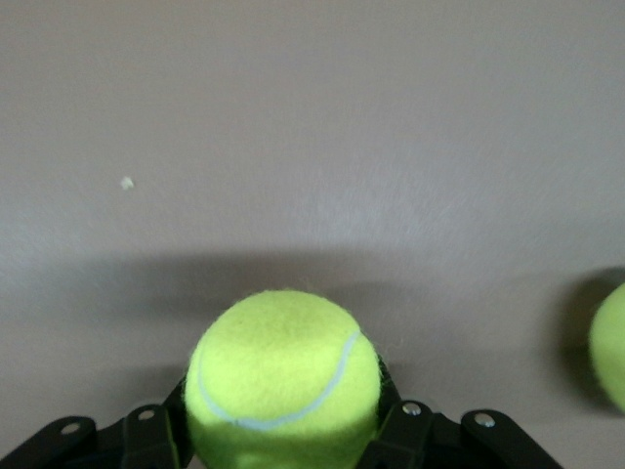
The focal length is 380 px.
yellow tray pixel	no yellow tray visible
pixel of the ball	(284, 371)
